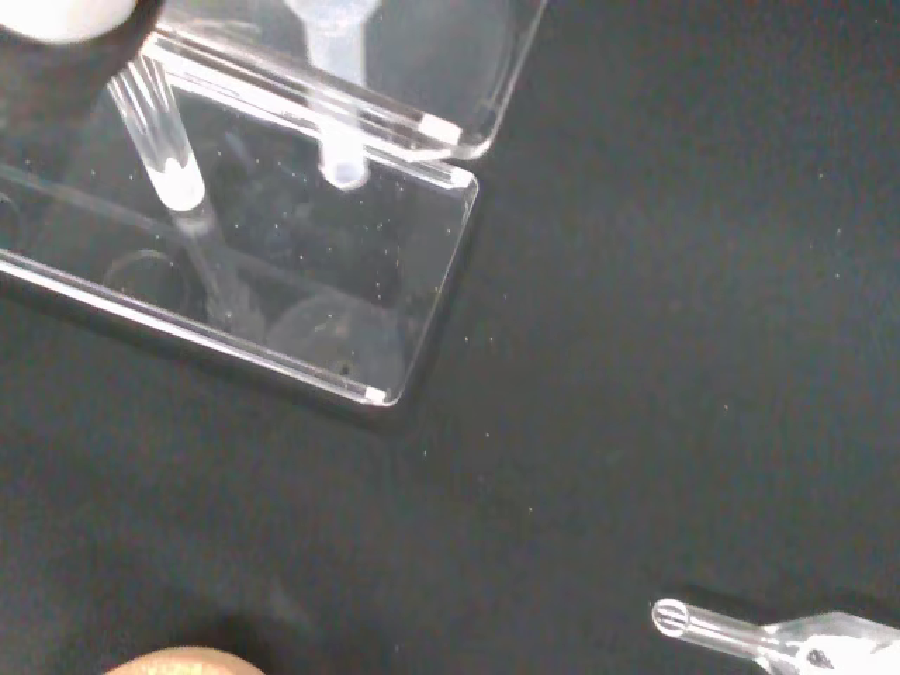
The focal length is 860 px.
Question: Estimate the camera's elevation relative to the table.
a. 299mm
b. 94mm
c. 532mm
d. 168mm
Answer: a

